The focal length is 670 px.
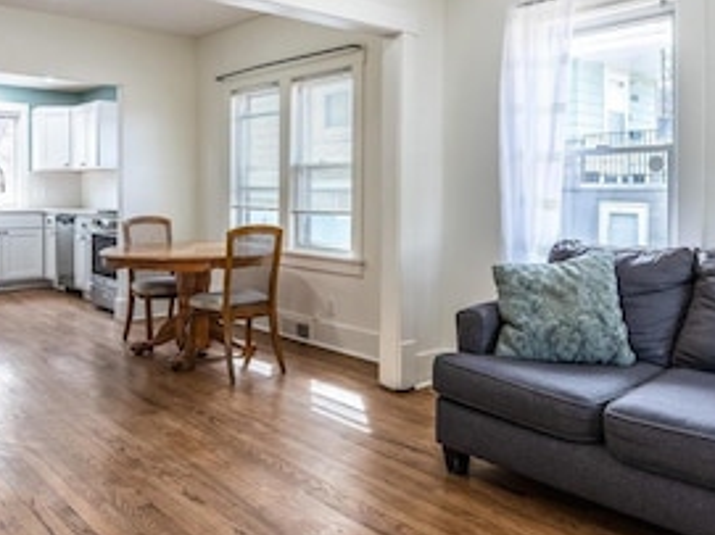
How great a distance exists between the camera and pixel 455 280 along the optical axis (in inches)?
165

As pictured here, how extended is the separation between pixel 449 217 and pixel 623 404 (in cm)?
205

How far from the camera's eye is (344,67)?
4.79 metres

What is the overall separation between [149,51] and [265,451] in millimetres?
4429

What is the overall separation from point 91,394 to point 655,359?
120 inches

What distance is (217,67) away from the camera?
6165mm

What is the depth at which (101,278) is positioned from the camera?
6708mm

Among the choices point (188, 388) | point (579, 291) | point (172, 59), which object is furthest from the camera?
point (172, 59)

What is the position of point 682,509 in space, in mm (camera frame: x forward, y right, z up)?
(2188, 1046, -768)

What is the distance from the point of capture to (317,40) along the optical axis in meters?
4.98

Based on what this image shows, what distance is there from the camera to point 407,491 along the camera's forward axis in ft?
9.08

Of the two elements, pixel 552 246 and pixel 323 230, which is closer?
pixel 552 246

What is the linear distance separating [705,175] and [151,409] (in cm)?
305

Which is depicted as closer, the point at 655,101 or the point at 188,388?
the point at 655,101

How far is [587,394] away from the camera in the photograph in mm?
2427

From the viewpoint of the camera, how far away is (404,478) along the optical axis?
2889mm

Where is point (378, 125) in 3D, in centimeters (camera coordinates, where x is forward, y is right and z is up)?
(462, 16, 102)

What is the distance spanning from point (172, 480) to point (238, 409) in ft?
2.90

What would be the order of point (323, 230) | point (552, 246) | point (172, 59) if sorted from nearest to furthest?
point (552, 246) → point (323, 230) → point (172, 59)

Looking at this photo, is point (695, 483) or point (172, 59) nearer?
point (695, 483)

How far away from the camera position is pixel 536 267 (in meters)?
2.92

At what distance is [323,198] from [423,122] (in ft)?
4.54

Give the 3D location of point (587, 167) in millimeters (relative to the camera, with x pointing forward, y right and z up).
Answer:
(3484, 1234, 547)
